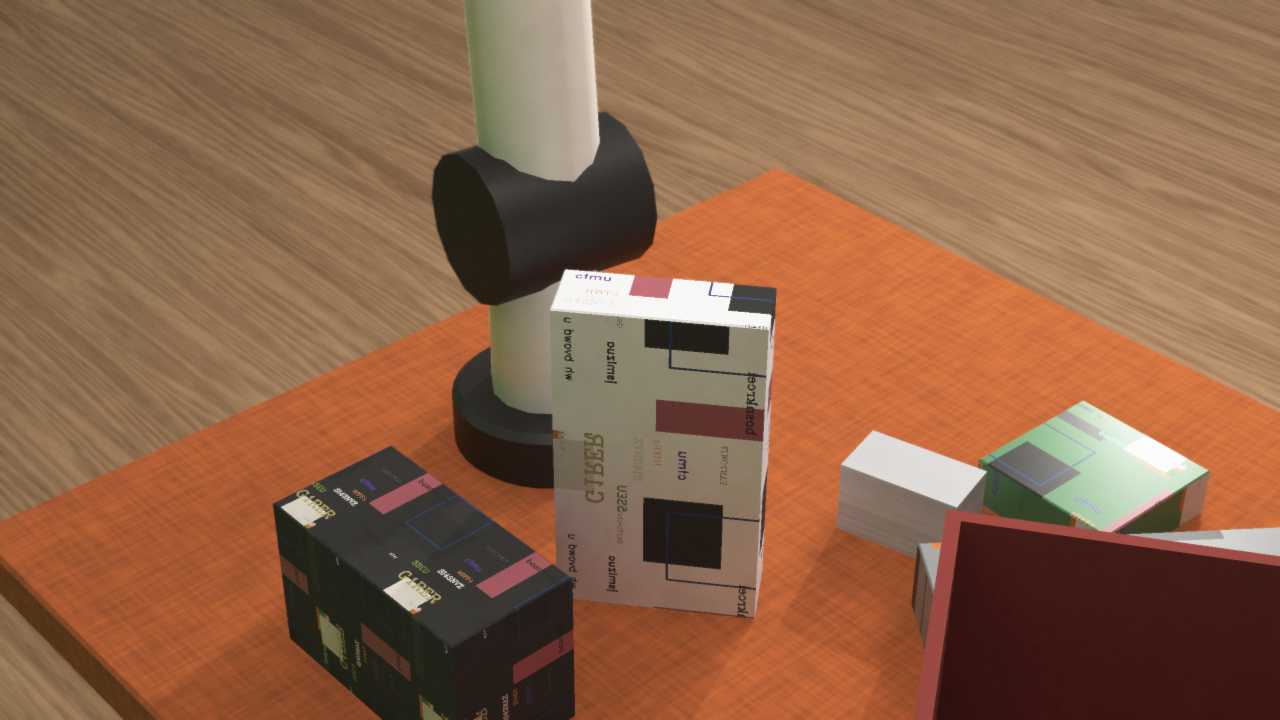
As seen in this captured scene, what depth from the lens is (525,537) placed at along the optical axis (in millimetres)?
970

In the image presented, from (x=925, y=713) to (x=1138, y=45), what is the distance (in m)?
3.066

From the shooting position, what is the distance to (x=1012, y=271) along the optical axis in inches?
113.98

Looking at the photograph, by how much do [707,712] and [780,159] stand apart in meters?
2.381

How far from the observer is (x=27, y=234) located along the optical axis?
297.4cm

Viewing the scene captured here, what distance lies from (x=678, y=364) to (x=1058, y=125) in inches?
101.54

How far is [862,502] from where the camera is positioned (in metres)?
0.959

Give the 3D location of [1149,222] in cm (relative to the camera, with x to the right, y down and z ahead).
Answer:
(79.5, -21.5, 302.0)

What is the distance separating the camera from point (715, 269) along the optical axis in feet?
3.893

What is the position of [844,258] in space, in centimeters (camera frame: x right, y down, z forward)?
(12.7, -6.3, 119.8)

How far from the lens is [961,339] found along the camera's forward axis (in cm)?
112.2

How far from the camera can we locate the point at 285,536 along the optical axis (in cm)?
86.4

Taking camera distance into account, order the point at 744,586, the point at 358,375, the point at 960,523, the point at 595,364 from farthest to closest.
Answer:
the point at 358,375 > the point at 744,586 > the point at 595,364 > the point at 960,523

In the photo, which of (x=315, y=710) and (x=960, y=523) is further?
(x=315, y=710)

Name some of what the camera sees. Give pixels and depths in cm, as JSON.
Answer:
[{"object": "box", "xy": [661, 439], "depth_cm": 86.9}]

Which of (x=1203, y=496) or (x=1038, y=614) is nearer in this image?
(x=1038, y=614)

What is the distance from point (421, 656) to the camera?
80.6cm
